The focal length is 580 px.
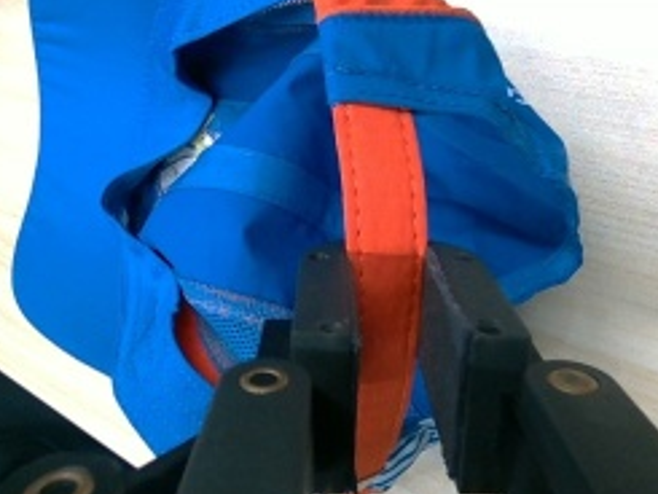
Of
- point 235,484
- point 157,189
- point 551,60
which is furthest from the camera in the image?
point 157,189

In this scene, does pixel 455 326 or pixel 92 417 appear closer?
pixel 455 326

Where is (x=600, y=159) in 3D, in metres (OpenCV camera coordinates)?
(0.077, -0.025, 0.165)

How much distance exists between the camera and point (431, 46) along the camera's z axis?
4.63 inches

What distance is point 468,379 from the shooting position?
77mm

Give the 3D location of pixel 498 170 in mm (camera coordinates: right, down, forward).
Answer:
(36, -16, 123)

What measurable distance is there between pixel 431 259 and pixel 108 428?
195 millimetres

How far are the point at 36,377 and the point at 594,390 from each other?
0.264 meters

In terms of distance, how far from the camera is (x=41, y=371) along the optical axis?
10.54 inches

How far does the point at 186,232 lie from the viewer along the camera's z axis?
160 mm

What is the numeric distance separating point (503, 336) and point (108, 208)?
0.194 metres

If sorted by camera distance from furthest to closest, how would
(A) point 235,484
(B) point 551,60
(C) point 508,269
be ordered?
(B) point 551,60 > (C) point 508,269 > (A) point 235,484

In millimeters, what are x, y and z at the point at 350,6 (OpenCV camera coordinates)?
(4, -48, 116)

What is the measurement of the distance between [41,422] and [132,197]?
17.7 centimetres

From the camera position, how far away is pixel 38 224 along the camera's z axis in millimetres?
262

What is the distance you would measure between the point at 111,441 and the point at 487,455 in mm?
206

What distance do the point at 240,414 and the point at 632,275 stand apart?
0.131 m

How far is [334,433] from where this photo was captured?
79 mm

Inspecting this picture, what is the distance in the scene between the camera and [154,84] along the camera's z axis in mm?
237

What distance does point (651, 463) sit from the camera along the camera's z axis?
0.057 meters

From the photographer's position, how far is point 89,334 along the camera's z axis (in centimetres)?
24.6

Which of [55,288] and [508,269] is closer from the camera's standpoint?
[508,269]
